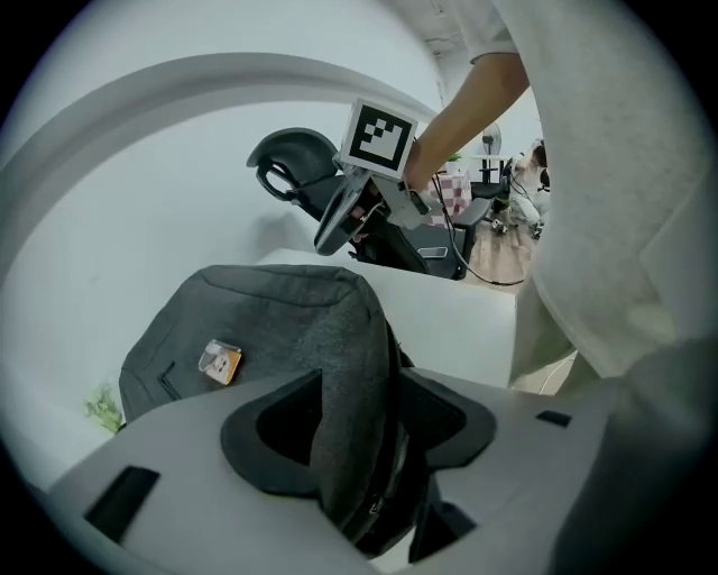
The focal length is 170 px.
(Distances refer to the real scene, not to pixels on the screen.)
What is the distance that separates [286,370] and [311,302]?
74 millimetres

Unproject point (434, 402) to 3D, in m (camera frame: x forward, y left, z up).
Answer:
(0.070, -0.037, -0.057)

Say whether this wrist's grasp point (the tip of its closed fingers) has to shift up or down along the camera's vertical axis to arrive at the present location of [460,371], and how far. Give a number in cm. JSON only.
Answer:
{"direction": "down", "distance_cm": 2.4}

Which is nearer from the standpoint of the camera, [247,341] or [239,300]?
[247,341]

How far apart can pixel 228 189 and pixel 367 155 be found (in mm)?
638

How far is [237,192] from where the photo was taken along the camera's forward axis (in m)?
0.50

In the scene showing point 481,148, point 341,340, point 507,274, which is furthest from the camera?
point 481,148

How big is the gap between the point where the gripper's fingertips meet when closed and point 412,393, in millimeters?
33

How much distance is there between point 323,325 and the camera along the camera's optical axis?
0.16 meters

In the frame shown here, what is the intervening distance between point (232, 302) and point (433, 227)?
103.0 centimetres

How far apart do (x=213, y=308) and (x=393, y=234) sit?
43.1cm

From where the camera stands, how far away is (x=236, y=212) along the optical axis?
522mm

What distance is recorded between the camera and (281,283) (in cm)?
20.7

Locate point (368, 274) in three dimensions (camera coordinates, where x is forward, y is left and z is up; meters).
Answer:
(0.282, -0.014, 0.022)

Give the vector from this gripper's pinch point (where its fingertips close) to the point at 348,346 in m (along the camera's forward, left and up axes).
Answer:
(0.029, 0.018, 0.003)

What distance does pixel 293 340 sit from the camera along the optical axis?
0.17 metres

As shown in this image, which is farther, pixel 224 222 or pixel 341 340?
pixel 224 222

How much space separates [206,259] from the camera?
0.47 m

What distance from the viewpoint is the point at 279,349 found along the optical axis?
0.533ft

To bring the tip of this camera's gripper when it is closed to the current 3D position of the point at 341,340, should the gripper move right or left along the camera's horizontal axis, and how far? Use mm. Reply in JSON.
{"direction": "left", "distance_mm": 24}

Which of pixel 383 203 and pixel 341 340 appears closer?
pixel 341 340

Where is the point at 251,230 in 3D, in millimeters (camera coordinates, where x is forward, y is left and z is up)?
(590, 432, 227)

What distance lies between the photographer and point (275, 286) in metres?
0.21

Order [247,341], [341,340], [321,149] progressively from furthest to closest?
[321,149], [247,341], [341,340]

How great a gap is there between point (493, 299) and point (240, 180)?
812 mm

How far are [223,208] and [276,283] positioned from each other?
1.795ft

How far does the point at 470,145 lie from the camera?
1.84m
